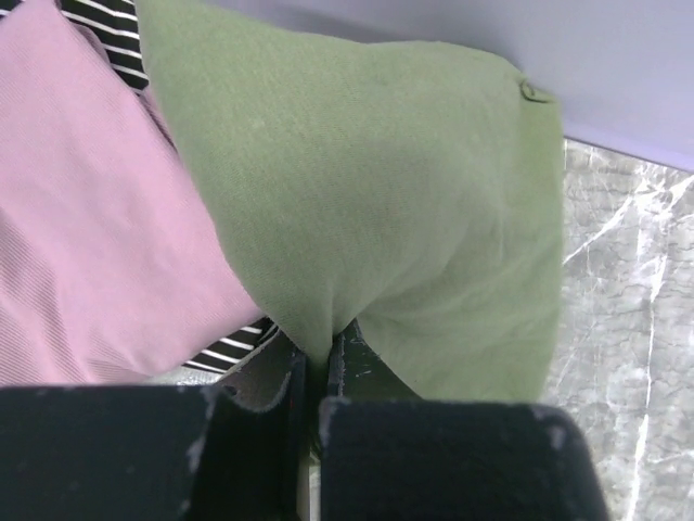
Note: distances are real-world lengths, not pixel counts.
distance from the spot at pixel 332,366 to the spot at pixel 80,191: 0.182 metres
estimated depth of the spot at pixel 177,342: 0.218 metres
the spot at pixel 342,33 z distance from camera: 0.236 metres
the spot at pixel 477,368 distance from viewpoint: 0.236 metres
